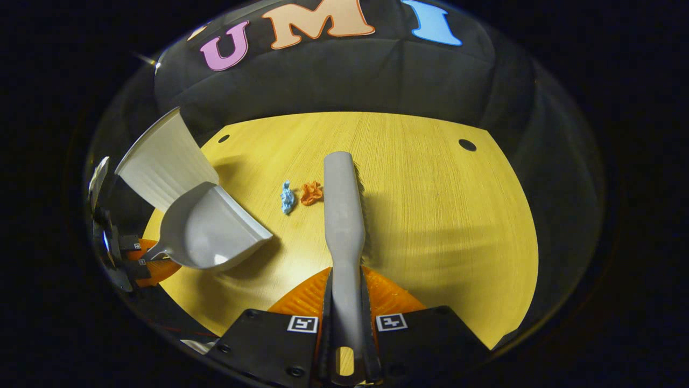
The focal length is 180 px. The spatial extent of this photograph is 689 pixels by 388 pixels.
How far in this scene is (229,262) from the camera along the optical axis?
20.6 cm

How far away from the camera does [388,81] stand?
330 millimetres

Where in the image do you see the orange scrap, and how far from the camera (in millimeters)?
[311, 193], 280 millimeters

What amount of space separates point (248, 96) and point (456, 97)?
64.7cm

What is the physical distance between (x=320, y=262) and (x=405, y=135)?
0.347 meters

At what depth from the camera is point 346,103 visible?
42.9 centimetres

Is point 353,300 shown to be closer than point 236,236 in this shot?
Yes

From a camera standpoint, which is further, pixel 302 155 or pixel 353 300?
pixel 302 155

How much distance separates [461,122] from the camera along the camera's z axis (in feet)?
1.237

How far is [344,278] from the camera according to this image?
111mm

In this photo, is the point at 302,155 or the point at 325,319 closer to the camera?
the point at 325,319

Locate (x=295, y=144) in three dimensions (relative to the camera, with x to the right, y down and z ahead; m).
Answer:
(-0.106, -0.178, 0.381)

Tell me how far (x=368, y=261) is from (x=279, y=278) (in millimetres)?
127

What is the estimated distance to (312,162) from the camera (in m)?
0.334

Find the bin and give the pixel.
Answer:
(161, 167)

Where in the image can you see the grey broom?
[343, 215]

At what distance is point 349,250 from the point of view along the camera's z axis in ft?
0.403

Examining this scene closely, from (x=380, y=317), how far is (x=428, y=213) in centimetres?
21.0

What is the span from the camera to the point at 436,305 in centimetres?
17.0

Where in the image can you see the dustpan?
(207,229)

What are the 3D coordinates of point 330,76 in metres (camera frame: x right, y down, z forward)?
(-0.028, -0.408, 0.344)
